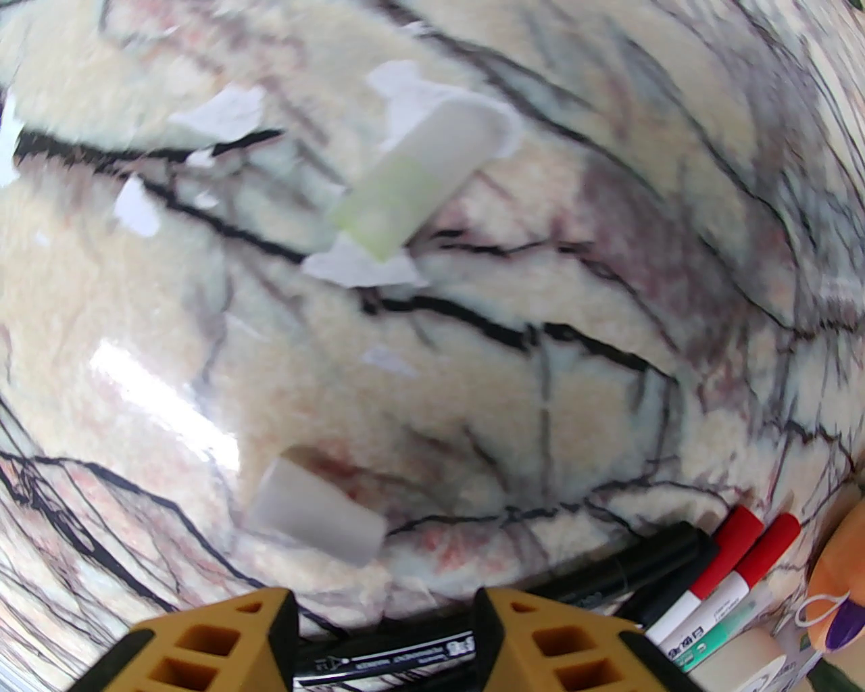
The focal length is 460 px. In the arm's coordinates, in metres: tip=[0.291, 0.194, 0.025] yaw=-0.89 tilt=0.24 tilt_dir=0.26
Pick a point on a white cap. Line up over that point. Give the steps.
White cap: at (313, 517)
Going straight down, the gripper lands at: (389, 515)
Offset right in the image: about -0.020 m
Offset up in the image: about 0.003 m
Image right, in the arm's axes = (cos(yaw), sin(yaw)) = (cos(-0.89), sin(-0.89)) = (0.629, -0.777)
Image up, in the arm's axes = (-sin(yaw), cos(yaw)) = (0.777, 0.629)
Move = offset right * image right + offset up * image up = -0.020 * (0.629, -0.777) + 0.003 * (0.777, 0.629) = (-0.010, 0.017) m
Target = tip + move = (0.291, 0.194) + (-0.010, 0.017) = (0.281, 0.211) m
Length of the move = sqrt((-0.010)^2 + 0.017^2) = 0.01972 m
Already lined up (within 0.02 m)? 0.01972 < 0.02, so yes
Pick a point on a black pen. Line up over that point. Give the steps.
Black pen: at (384, 659)
Going straight down, the gripper lands at: (389, 515)
Offset right in the image: about -0.003 m
Offset up in the image: about -0.048 m
Image right, in the arm's axes = (cos(yaw), sin(yaw)) = (cos(-0.89), sin(-0.89)) = (0.629, -0.777)
Image up, in the arm's axes = (-sin(yaw), cos(yaw)) = (0.777, 0.629)
Move = offset right * image right + offset up * image up = -0.003 * (0.629, -0.777) + (-0.048) * (0.777, 0.629) = (-0.039, -0.028) m
Target = tip + move = (0.291, 0.194) + (-0.039, -0.028) = (0.252, 0.166) m
Length of the move = sqrt((-0.039)^2 + (-0.028)^2) = 0.048 m
Already lined up (within 0.02 m)? 0.048 >= 0.02, so no
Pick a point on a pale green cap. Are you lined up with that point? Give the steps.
Pale green cap: at (419, 180)
Going straight down, the gripper lands at: (389, 515)
Offset right in the image: about 0.008 m
Offset up in the image: about 0.081 m
Image right, in the arm's axes = (cos(yaw), sin(yaw)) = (cos(-0.89), sin(-0.89)) = (0.629, -0.777)
Image up, in the arm's axes = (-sin(yaw), cos(yaw)) = (0.777, 0.629)
Move = offset right * image right + offset up * image up = 0.008 * (0.629, -0.777) + 0.081 * (0.777, 0.629) = (0.068, 0.045) m
Target = tip + move = (0.291, 0.194) + (0.068, 0.045) = (0.359, 0.239) m
Length of the move = sqrt(0.068^2 + 0.045^2) = 0.082 m
Lined up (within 0.02 m)? 0.082 >= 0.02, so no
